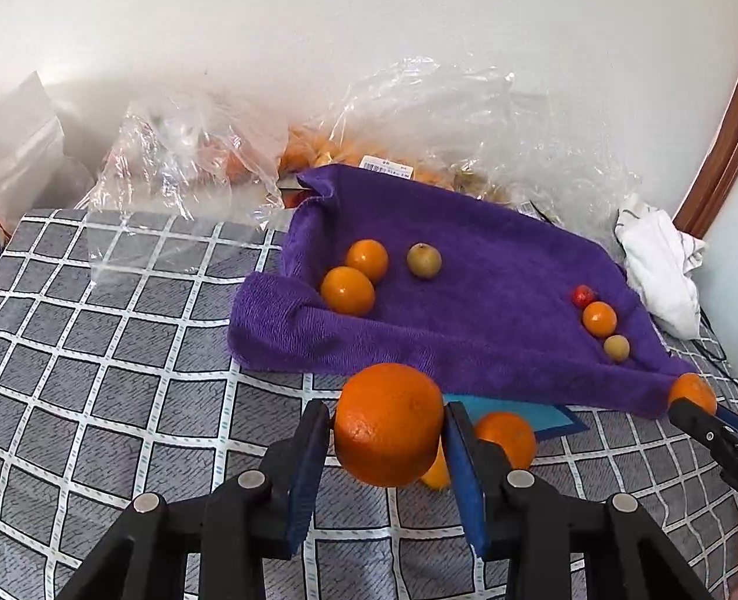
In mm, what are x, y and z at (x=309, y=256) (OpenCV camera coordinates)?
(-38, -28, 226)

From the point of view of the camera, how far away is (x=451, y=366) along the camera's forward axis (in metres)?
0.200

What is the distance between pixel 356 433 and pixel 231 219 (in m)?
0.231

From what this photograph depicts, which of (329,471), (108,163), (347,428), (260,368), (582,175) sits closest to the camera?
(347,428)

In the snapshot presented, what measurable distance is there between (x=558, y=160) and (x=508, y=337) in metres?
0.292

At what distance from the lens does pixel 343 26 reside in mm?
340

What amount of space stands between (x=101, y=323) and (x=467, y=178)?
1.311ft

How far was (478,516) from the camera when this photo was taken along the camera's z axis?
0.220 feet

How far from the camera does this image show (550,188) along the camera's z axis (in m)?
0.418

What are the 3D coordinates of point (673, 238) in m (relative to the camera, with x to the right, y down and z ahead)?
(0.406, -0.090, 0.349)

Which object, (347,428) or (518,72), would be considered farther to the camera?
(518,72)

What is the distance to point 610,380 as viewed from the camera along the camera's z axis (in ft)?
0.698

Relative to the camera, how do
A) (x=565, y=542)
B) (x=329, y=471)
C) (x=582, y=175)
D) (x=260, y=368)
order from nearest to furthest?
(x=565, y=542), (x=329, y=471), (x=260, y=368), (x=582, y=175)

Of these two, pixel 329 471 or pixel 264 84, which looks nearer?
pixel 329 471

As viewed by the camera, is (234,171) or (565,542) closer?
(565,542)

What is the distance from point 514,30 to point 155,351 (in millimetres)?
515

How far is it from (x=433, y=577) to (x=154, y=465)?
0.472 ft

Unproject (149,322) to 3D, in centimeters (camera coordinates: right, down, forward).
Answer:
(-14.0, 1.3, 19.8)

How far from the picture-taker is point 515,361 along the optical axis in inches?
7.93

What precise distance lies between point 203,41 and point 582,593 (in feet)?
2.046

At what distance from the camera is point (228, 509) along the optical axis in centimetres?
6.3

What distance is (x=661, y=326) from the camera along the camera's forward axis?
342mm

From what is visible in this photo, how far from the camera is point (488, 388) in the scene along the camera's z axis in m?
0.210
